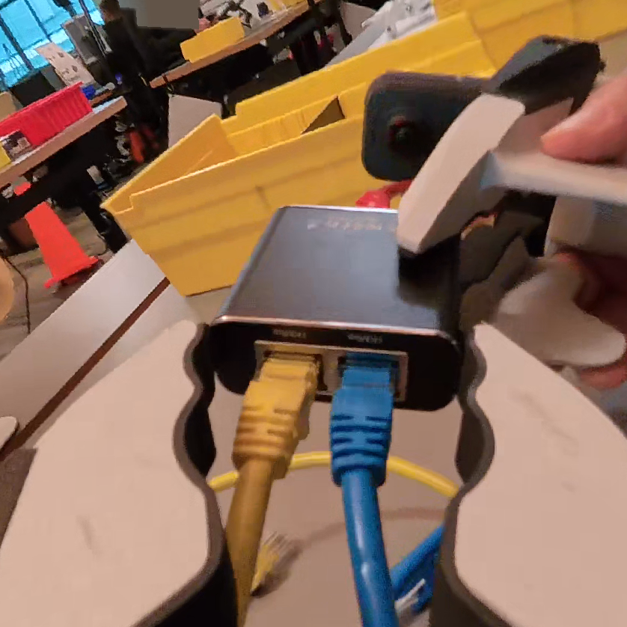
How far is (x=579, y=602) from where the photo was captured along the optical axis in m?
0.064

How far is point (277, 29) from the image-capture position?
3.229 meters

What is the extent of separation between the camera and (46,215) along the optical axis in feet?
11.525

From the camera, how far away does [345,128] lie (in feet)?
1.329

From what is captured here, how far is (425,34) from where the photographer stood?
0.553 m

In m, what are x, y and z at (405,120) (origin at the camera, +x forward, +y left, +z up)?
(0.268, -0.040, 0.081)

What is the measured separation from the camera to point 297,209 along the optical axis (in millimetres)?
158

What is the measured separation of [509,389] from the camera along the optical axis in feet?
0.332

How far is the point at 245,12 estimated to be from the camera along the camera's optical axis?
3692 millimetres

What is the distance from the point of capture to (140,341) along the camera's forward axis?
1.733 ft
